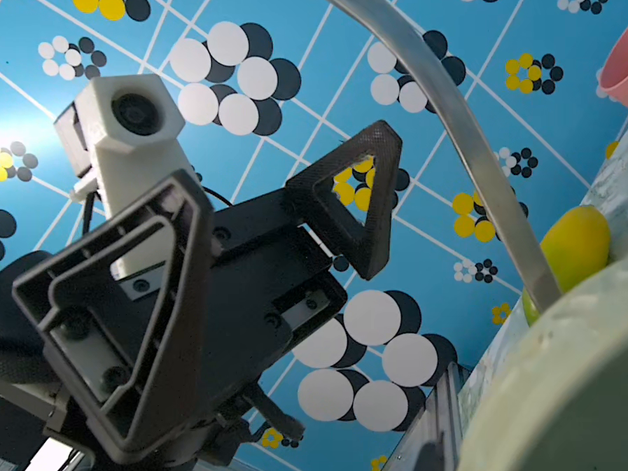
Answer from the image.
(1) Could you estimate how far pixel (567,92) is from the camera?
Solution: ~0.528 meters.
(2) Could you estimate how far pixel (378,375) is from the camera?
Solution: ~0.700 meters.
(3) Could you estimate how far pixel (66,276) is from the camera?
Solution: ~0.185 meters.
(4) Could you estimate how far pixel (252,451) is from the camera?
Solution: ~0.783 meters.
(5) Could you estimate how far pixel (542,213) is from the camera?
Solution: ~0.577 meters.
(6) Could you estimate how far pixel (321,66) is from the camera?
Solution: ~0.593 meters.
